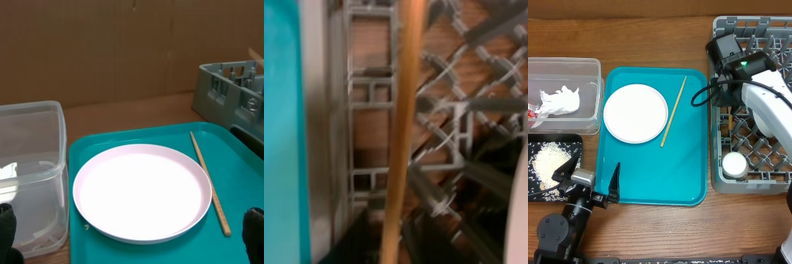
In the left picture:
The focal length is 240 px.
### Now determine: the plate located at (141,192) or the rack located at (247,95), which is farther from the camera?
The rack is deeper.

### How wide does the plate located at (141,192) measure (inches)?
Approximately 7.1 in.

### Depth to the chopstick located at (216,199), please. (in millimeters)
323 mm.

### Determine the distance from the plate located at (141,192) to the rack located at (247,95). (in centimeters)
~25.8 cm

